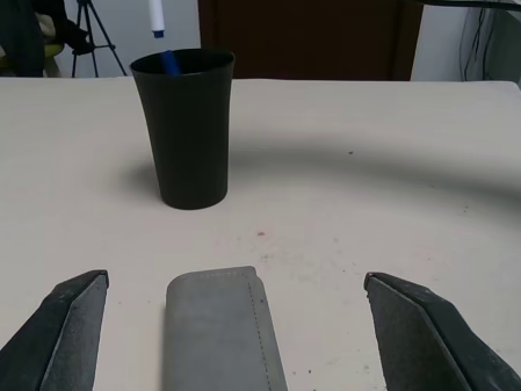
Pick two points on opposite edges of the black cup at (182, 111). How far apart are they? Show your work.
Physical size ≈ 13.3 cm
Opposite edges: (182, 49), (182, 209)
Size in the image = 209 - 49 = 160 px
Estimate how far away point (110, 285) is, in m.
0.309
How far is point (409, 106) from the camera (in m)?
0.542
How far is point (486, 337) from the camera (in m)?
0.244
